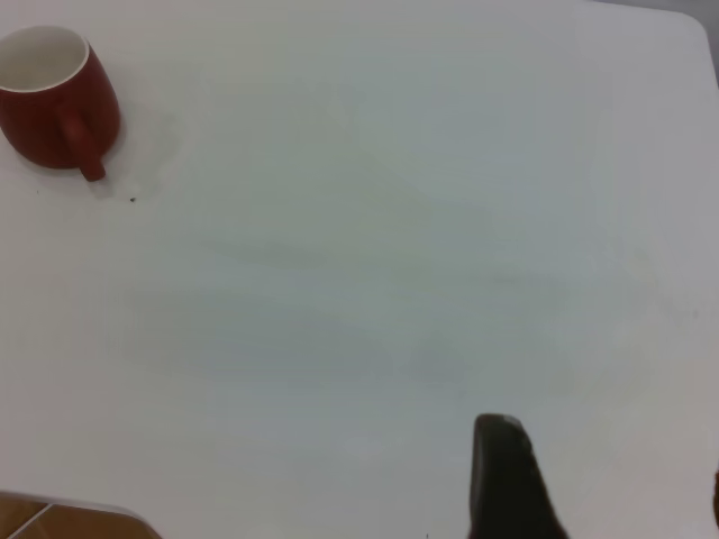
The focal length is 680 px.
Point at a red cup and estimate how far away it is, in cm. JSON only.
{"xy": [58, 101], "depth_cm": 51.2}
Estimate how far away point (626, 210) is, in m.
0.561
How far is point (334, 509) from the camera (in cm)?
43.9
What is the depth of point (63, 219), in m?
0.545
